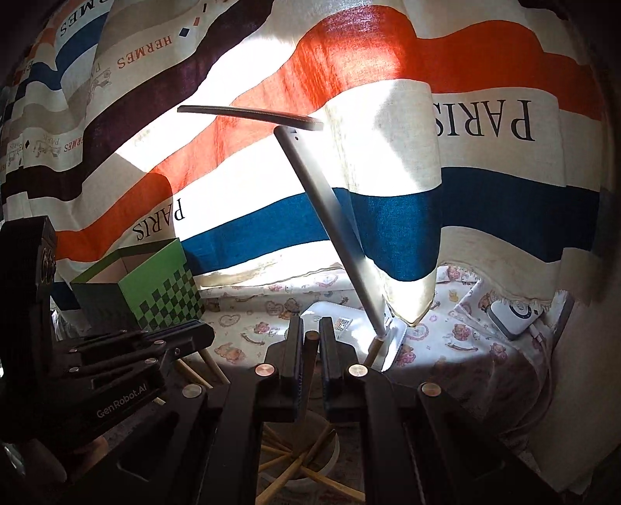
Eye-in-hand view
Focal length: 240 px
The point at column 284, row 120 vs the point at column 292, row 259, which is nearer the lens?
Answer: point at column 284, row 120
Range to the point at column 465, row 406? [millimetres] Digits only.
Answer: 243
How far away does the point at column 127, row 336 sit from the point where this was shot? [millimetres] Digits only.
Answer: 133
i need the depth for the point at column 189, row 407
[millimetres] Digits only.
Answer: 57
